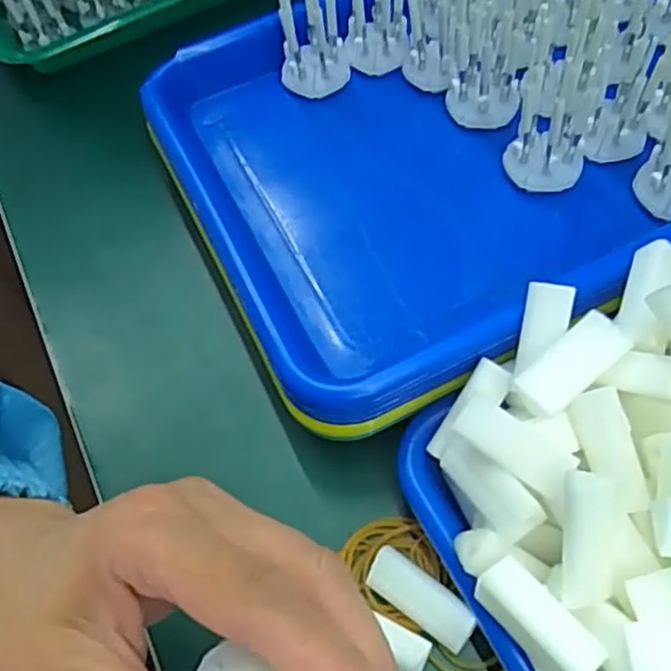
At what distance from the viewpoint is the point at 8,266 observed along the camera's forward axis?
0.784m

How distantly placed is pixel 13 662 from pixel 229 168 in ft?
0.895

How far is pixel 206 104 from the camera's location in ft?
1.343

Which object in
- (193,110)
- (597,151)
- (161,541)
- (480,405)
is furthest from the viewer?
(193,110)

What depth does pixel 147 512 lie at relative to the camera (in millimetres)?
184

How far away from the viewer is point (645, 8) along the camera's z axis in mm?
402

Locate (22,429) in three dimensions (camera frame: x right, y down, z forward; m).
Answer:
(-0.135, 0.040, 0.307)

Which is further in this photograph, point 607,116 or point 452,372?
point 607,116

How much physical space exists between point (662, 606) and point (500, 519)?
6.0cm

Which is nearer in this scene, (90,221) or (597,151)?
(597,151)

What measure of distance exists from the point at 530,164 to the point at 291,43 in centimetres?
15.1

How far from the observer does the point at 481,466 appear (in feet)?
0.862

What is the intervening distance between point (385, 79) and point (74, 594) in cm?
32.7

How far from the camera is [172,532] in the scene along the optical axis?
181 millimetres

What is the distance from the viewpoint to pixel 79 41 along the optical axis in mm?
482

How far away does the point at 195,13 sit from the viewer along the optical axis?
50.1 centimetres

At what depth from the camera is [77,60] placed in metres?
0.498

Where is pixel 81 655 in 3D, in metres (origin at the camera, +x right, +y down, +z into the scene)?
(-0.064, 0.082, 0.180)

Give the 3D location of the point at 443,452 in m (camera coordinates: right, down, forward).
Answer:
(0.044, 0.048, 0.283)

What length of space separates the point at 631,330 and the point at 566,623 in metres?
0.111

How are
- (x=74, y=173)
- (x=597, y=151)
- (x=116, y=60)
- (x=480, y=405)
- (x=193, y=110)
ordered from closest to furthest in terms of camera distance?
(x=480, y=405) < (x=597, y=151) < (x=193, y=110) < (x=74, y=173) < (x=116, y=60)

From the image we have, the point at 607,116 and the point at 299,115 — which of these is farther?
the point at 299,115
